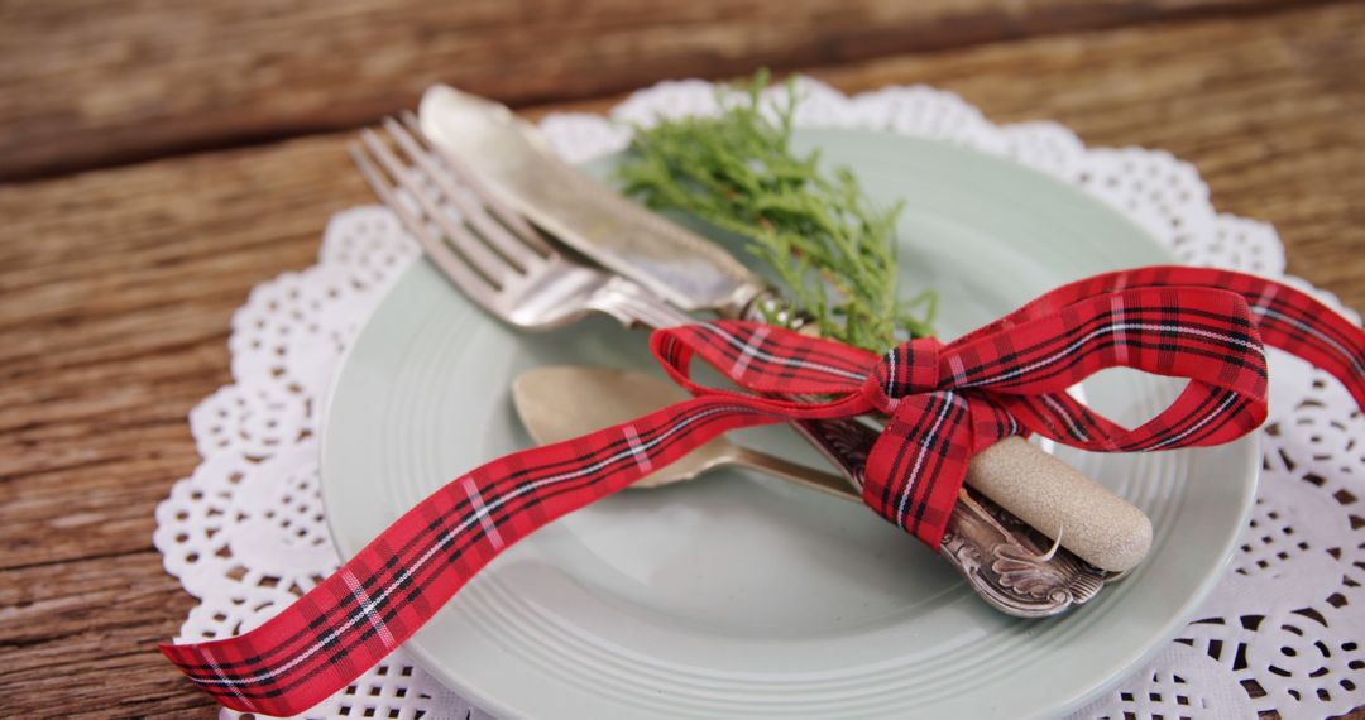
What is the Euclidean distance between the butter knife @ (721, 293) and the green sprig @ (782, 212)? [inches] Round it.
1 in

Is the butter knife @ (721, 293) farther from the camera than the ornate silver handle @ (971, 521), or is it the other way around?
The butter knife

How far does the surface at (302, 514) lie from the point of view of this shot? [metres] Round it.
0.32 m

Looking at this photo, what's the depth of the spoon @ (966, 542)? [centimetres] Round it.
28 cm

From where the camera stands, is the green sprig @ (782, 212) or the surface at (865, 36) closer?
The green sprig @ (782, 212)

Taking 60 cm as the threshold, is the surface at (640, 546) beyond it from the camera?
No

